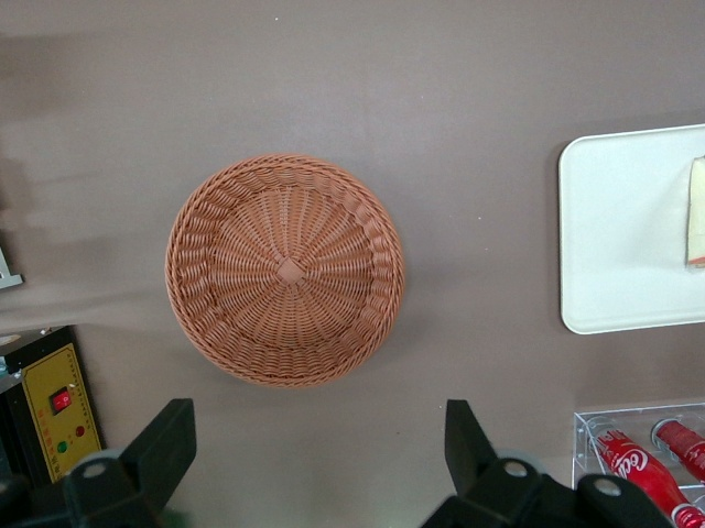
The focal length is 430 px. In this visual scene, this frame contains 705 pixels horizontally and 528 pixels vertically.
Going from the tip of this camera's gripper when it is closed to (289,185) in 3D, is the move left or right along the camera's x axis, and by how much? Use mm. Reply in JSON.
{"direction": "left", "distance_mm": 72}

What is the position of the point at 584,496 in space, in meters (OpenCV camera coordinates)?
(0.051, 0.051, 0.095)

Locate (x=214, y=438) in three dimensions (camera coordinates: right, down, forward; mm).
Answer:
(-207, 248, 625)

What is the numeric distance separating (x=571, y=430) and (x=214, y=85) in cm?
68.8

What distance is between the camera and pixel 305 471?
0.636 m

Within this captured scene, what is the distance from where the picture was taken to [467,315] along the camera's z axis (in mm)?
591

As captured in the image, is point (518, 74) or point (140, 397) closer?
point (518, 74)

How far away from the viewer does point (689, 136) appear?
545 millimetres

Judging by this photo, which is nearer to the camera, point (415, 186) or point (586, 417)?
point (415, 186)

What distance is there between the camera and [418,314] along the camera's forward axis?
0.590 m

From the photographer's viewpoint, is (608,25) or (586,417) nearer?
(608,25)

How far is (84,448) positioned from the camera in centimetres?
57.3

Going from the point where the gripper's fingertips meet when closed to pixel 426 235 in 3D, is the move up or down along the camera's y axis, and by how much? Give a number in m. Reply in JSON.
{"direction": "up", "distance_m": 0.097}

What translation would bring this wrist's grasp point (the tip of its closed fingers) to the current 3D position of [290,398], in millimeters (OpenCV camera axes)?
(-82, 133, 450)

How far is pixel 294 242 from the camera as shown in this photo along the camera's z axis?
55.7 centimetres

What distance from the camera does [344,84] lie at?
1.748 ft

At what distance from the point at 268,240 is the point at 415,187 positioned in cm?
20.4

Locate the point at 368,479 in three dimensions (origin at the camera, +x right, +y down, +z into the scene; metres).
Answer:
(0.019, 0.315, 0.639)

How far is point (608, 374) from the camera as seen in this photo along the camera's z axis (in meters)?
0.609

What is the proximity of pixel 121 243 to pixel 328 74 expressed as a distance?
0.352 metres

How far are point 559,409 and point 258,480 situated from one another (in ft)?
1.498

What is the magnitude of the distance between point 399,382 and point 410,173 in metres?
0.291

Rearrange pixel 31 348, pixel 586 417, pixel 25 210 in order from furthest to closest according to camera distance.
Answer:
pixel 586 417
pixel 25 210
pixel 31 348

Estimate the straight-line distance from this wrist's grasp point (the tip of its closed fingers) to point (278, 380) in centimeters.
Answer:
39.9

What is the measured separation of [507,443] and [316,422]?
0.283 m

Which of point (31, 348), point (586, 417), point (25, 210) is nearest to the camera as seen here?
point (31, 348)

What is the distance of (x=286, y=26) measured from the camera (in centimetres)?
52.1
